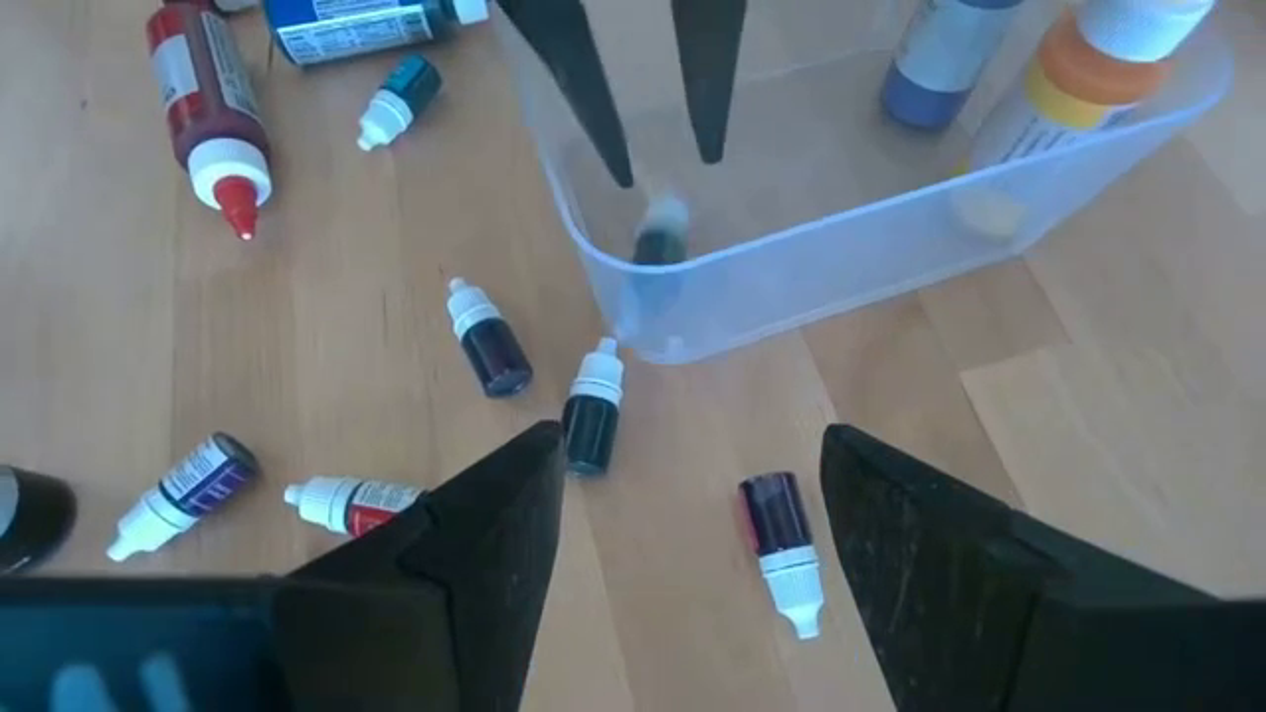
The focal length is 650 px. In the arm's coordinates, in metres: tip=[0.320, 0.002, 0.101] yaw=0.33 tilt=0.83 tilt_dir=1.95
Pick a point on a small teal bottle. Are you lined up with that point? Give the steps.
Small teal bottle: pixel (406, 91)
Going straight down, the gripper lands at: (683, 569)
Gap right in the picture ~ -0.113 m
Gap up in the picture ~ 0.194 m
Picture right, in the arm's axes = (cos(yaw), sin(yaw)) = (cos(0.33), sin(0.33)) = (0.946, 0.324)
Picture up, in the arm's axes = (-sin(yaw), cos(yaw)) = (-0.324, 0.946)
Move = gap right * picture right + gap up * picture up = -0.113 * (0.946, 0.324) + 0.194 * (-0.324, 0.946) = (-0.170, 0.147) m
Goal = tip + move = (0.320, 0.002) + (-0.170, 0.147) = (0.150, 0.149) m
Length of the move = sqrt((-0.170)**2 + 0.147**2) = 0.225 m
Lined up (within 0.02 m)? 0.225 >= 0.02, so no
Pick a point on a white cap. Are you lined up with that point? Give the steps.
White cap: pixel (1136, 30)
Going straight down, the gripper lands at: (683, 569)
Gap right in the picture ~ 0.127 m
Gap up in the picture ~ 0.126 m
Picture right, in the arm's axes = (cos(yaw), sin(yaw)) = (cos(0.33), sin(0.33)) = (0.946, 0.324)
Picture up, in the arm's axes = (-sin(yaw), cos(yaw)) = (-0.324, 0.946)
Move = gap right * picture right + gap up * picture up = 0.127 * (0.946, 0.324) + 0.126 * (-0.324, 0.946) = (0.079, 0.160) m
Goal = tip + move = (0.320, 0.002) + (0.079, 0.160) = (0.399, 0.162) m
Length of the move = sqrt(0.079**2 + 0.160**2) = 0.178 m
Lined up (within 0.02 m)? 0.178 >= 0.02, so no
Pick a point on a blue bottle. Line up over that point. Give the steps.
Blue bottle: pixel (956, 28)
Going straight down, the gripper lands at: (683, 569)
Gap right in the picture ~ 0.105 m
Gap up in the picture ~ 0.180 m
Picture right, in the arm's axes = (cos(yaw), sin(yaw)) = (cos(0.33), sin(0.33)) = (0.946, 0.324)
Picture up, in the arm's axes = (-sin(yaw), cos(yaw)) = (-0.324, 0.946)
Move = gap right * picture right + gap up * picture up = 0.105 * (0.946, 0.324) + 0.180 * (-0.324, 0.946) = (0.041, 0.204) m
Goal = tip + move = (0.320, 0.002) + (0.041, 0.204) = (0.361, 0.206) m
Length of the move = sqrt(0.041**2 + 0.204**2) = 0.208 m
Lined up before moving (within 0.02 m)? 0.208 >= 0.02, so no
